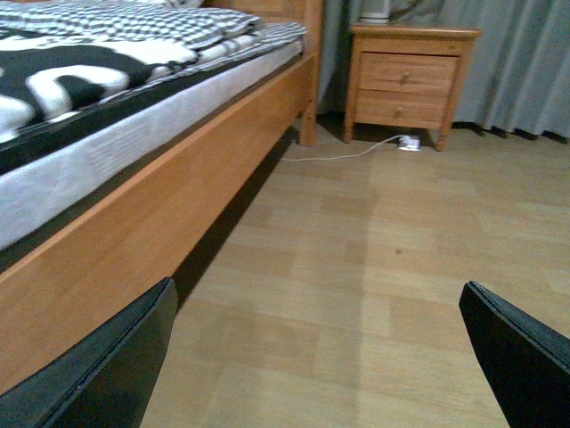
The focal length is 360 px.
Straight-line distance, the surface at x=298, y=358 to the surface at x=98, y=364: 64.8 cm.
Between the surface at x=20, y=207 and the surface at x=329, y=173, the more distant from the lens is the surface at x=329, y=173.
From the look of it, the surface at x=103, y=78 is 36.2 cm from the camera.
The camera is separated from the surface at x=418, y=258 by 92.8 cm.
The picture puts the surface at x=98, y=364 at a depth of 6.6 cm.
